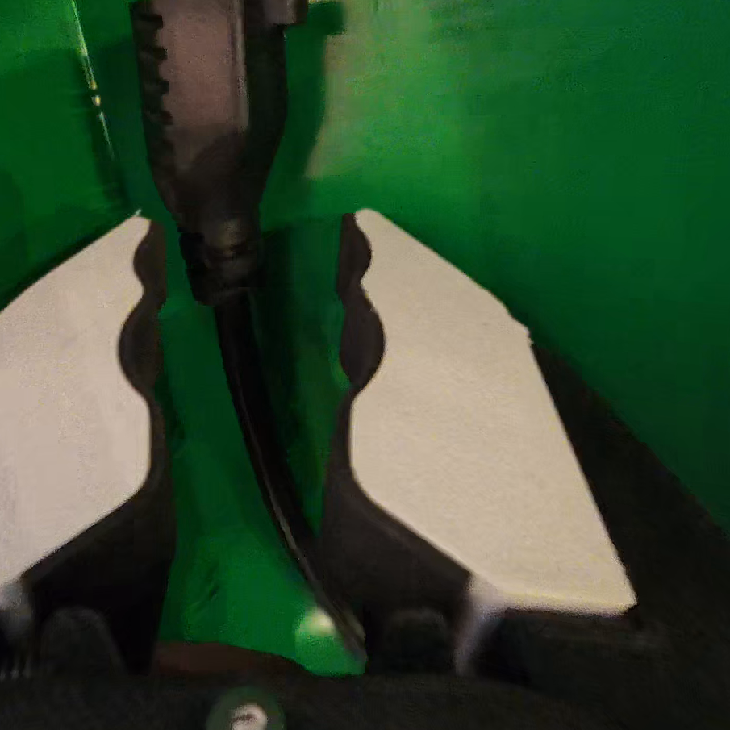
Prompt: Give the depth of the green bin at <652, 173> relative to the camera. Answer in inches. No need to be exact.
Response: 5

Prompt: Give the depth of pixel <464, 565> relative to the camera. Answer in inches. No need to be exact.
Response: 3

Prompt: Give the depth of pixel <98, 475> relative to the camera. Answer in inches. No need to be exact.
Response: 3

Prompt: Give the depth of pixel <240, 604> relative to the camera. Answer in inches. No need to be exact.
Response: 8

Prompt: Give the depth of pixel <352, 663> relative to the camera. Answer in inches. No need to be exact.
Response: 8

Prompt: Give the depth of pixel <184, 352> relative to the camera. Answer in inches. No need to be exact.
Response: 7

